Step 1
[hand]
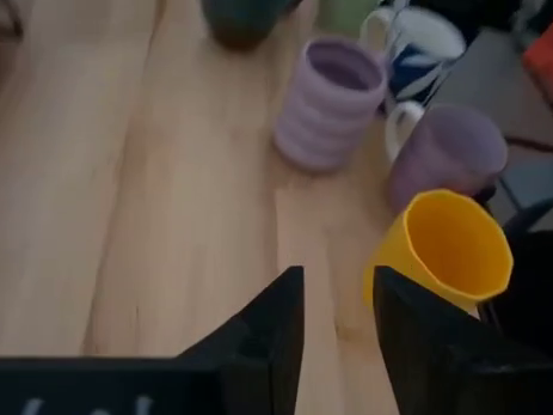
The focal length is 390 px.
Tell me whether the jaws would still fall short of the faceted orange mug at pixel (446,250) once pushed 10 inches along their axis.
No
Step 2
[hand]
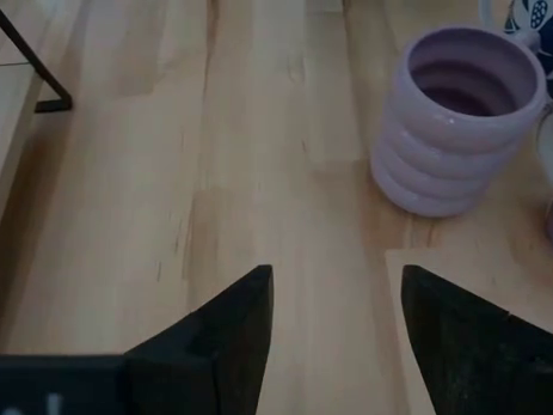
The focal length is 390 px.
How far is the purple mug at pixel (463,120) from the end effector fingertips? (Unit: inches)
5
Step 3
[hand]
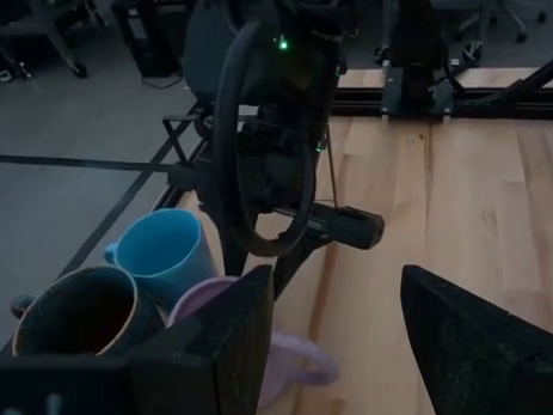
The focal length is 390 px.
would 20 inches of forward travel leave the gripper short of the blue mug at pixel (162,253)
No
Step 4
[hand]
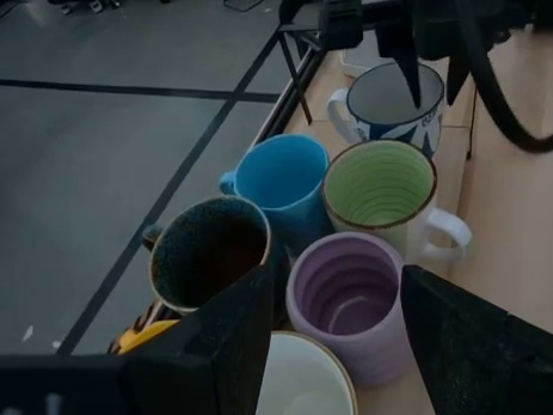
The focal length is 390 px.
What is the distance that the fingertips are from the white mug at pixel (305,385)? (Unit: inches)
5
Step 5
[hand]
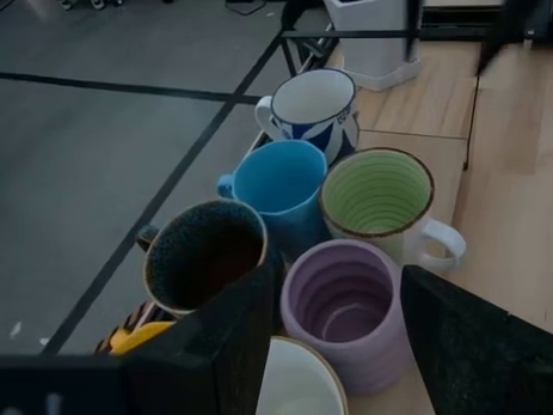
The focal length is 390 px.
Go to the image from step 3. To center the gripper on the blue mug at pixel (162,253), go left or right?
left
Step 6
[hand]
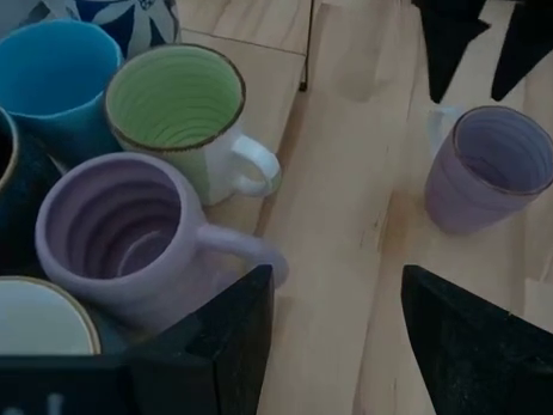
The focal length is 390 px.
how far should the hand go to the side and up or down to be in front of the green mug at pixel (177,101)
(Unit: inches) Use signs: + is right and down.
-4, -2
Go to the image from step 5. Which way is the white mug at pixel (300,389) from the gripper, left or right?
left
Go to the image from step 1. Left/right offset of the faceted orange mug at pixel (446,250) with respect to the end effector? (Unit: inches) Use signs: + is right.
4
